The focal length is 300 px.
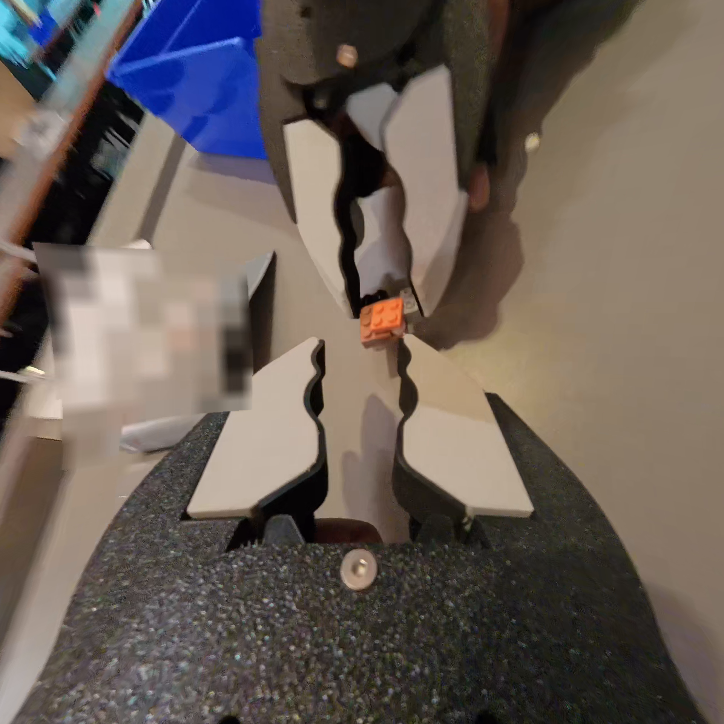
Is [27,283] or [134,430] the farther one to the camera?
[27,283]

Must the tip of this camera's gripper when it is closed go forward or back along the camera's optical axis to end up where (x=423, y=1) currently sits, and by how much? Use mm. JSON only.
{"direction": "back", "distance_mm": 43}

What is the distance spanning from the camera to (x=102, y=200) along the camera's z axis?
177.0 centimetres

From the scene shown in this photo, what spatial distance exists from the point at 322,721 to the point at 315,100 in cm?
18.0

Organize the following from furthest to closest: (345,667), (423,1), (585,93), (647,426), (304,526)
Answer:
(585,93) → (304,526) → (647,426) → (423,1) → (345,667)

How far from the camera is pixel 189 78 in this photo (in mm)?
253

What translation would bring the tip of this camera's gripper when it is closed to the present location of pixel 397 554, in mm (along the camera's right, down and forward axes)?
(7, 42, -93)

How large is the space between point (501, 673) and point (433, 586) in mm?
12

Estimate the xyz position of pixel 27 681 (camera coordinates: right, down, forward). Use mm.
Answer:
(-264, 253, 240)

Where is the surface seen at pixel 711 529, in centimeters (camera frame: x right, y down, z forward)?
(12.4, 6.0, 10.8)

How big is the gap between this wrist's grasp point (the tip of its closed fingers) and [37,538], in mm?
395

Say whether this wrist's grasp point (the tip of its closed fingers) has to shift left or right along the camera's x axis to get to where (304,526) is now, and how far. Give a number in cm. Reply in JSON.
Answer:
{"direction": "left", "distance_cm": 3.0}

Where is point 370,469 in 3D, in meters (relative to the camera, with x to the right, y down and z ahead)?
(0.005, 0.061, 0.171)

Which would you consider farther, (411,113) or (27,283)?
(27,283)

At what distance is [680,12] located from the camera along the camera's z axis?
0.586 ft

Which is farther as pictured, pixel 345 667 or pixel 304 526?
pixel 304 526

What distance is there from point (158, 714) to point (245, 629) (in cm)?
1.1

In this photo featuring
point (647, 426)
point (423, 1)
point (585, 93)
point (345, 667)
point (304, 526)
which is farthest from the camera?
point (585, 93)

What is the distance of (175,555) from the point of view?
0.055 m

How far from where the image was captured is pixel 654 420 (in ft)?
0.408

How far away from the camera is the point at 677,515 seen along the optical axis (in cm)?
11.3

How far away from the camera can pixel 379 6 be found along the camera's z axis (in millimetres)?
106

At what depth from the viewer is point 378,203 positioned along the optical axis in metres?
0.236

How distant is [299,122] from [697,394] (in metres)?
0.201

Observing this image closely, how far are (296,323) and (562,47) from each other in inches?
10.41

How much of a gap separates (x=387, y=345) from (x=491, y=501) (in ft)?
0.442

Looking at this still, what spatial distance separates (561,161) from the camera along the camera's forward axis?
181 millimetres
